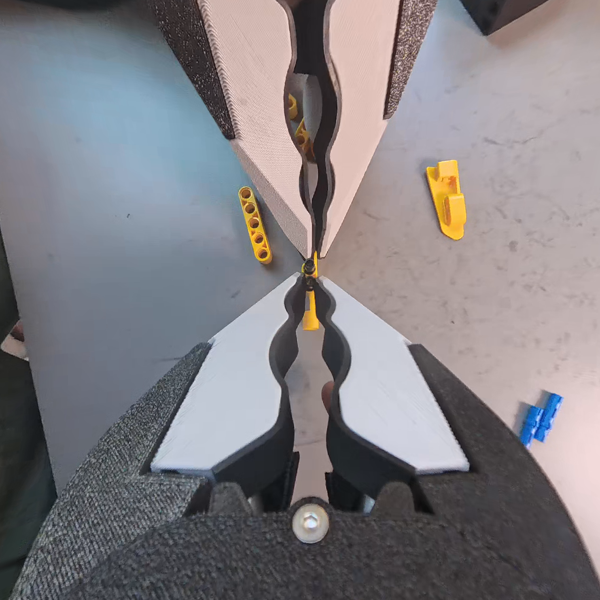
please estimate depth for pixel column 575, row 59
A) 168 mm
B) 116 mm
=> A
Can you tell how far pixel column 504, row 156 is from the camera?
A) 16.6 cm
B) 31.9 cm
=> A
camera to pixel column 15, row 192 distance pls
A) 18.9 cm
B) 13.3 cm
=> A
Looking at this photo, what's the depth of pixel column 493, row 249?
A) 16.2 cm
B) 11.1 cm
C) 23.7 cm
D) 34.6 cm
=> A
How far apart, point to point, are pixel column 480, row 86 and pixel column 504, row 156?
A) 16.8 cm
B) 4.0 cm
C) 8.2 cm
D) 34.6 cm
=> B
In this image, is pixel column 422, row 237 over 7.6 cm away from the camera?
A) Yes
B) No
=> A
